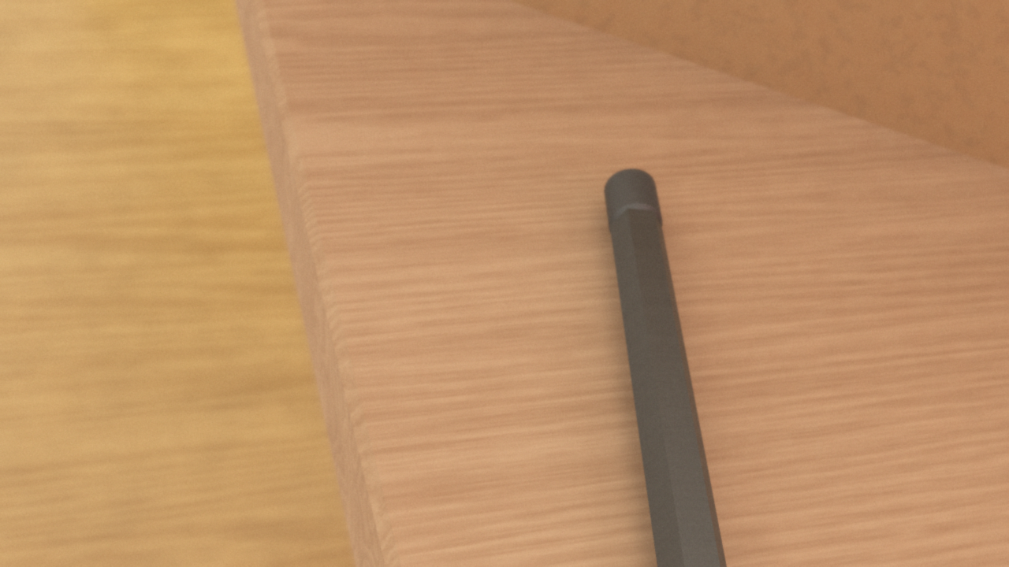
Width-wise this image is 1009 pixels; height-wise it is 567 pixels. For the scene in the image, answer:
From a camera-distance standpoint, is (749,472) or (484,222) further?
(484,222)

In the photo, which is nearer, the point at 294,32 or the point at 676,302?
the point at 676,302

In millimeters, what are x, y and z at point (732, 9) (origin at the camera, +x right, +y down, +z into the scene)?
(54, -66, 300)

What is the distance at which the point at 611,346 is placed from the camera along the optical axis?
0.758ft

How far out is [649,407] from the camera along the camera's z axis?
209mm

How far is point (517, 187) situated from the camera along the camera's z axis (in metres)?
0.264

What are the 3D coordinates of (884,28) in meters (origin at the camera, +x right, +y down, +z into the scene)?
(0.087, -0.058, 0.287)

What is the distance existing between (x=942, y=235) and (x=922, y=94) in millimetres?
40

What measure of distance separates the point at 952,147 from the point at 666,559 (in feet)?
0.508

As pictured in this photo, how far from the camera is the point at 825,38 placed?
0.965 ft

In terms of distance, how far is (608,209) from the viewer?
0.826 ft

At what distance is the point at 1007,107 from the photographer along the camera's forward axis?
0.935 ft

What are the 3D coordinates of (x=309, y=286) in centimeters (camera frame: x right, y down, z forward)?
(-3.9, 0.1, 25.1)

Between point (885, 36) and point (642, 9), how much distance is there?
0.059 m

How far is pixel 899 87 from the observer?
0.962 ft

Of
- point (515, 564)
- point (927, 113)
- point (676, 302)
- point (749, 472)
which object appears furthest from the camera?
point (927, 113)

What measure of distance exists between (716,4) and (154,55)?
1178mm

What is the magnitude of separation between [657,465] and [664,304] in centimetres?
3.7

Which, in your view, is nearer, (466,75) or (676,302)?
(676,302)

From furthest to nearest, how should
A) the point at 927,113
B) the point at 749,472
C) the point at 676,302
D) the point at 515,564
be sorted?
the point at 927,113 > the point at 676,302 > the point at 749,472 > the point at 515,564

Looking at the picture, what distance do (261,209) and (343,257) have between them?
985mm

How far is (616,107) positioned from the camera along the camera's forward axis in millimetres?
292

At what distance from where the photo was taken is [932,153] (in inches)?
11.60
